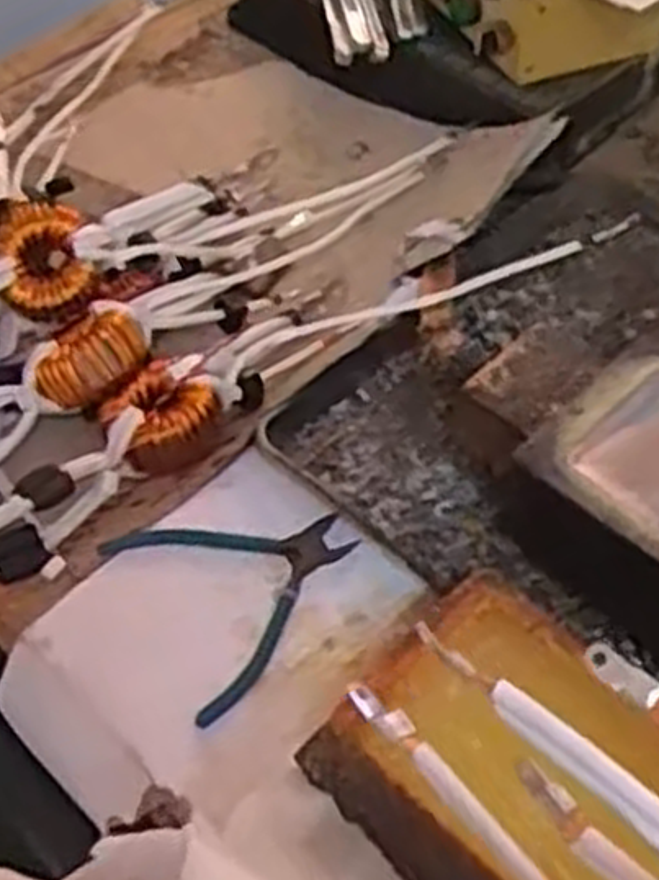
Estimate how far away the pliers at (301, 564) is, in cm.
69.8
